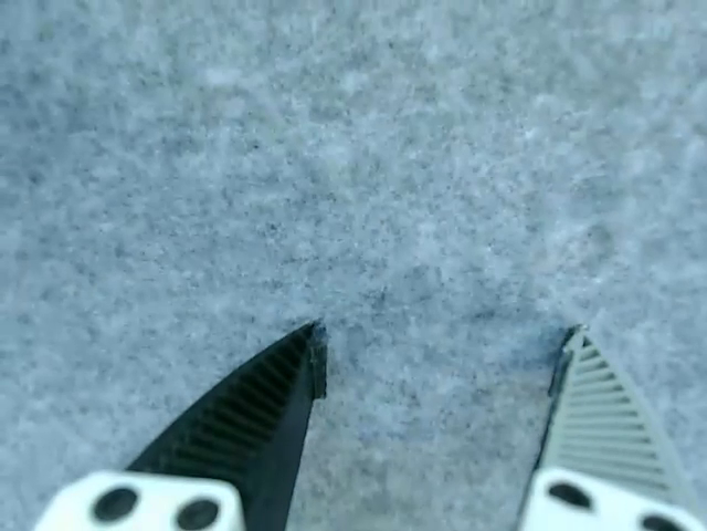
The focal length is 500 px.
Operator: What is the depth value of the point at 458,211? No need to be exact. Don't use digits.
Robot: four inches
Operator: Distance from camera to the point at 589,266: does it exceed 3 inches? True or false?
Robot: true
Operator: camera to the point at 424,351 distance pls
No need to be exact. Don't use digits.
Robot: five inches
Operator: What's the camera's distance to the point at 304,511? No need to be exact. Don't use digits.
Robot: five inches
Operator: the depth at the point at 317,335? No need to be exact. Don't use digits.
Robot: five inches
